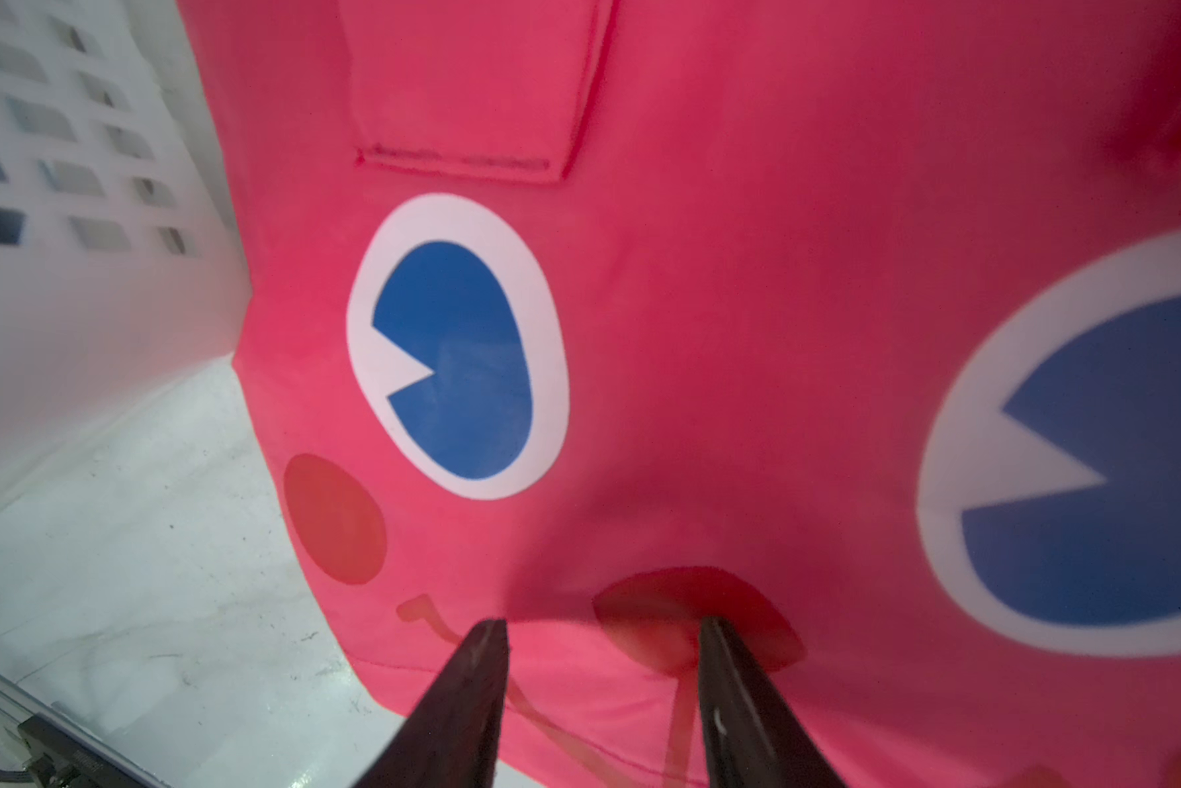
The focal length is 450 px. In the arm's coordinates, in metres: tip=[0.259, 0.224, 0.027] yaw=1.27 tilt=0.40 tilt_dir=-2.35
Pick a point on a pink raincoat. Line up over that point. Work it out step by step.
Pink raincoat: pixel (738, 338)
Going straight down, the gripper lands at: (621, 617)
Offset right in the picture ≈ 0.021 m
Offset up in the picture ≈ 0.063 m
Picture right, in the arm's axes = (cos(yaw), sin(yaw)) = (cos(1.27), sin(1.27)) = (0.296, 0.955)
Picture up, in the arm's axes = (-sin(yaw), cos(yaw)) = (-0.955, 0.296)
Move = offset right * picture right + offset up * picture up = 0.021 * (0.296, 0.955) + 0.063 * (-0.955, 0.296) = (-0.054, 0.039) m
Goal = tip + move = (0.259, 0.224) + (-0.054, 0.039) = (0.205, 0.263) m
Length of the move = sqrt((-0.054)^2 + 0.039^2) = 0.067 m
Lined up before the move (within 0.02 m)? 0.067 >= 0.02, so no
